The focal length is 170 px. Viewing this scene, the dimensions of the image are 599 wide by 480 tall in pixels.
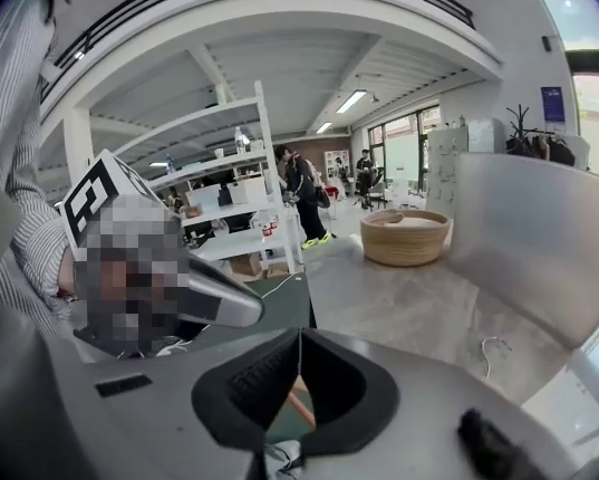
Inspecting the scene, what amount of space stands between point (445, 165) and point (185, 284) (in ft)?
12.146

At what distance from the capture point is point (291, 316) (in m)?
1.257

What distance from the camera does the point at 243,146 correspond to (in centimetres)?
125.8

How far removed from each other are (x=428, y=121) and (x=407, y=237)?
469.4 cm

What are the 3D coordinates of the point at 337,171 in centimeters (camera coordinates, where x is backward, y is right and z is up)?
(-526.2, 124.0, 225.8)

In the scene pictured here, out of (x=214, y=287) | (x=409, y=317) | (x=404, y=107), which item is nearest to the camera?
(x=214, y=287)

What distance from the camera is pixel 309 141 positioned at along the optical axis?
17.005ft

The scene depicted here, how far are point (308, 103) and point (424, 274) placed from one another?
4588 mm

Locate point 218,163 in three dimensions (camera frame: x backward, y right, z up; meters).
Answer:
(-1.230, -0.659, 0.624)

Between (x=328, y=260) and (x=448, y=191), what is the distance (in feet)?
11.047

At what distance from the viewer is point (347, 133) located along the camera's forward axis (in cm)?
501.4

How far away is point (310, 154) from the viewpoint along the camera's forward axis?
17.401ft

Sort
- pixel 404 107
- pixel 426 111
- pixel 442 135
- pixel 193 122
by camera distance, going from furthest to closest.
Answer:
pixel 404 107 > pixel 426 111 > pixel 442 135 > pixel 193 122

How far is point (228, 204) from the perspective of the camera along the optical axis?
171.8 centimetres

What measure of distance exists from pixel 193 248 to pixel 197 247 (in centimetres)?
5.5

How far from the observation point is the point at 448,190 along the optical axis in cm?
235.4

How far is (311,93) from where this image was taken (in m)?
2.925

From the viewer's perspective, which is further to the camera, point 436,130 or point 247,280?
point 436,130

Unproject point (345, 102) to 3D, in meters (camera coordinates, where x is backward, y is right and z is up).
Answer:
(-2.843, 0.925, 2.819)

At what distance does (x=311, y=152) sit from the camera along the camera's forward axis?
17.319 ft

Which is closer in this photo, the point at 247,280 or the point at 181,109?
the point at 247,280

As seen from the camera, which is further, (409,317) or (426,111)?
(426,111)

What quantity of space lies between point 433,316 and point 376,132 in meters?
6.385
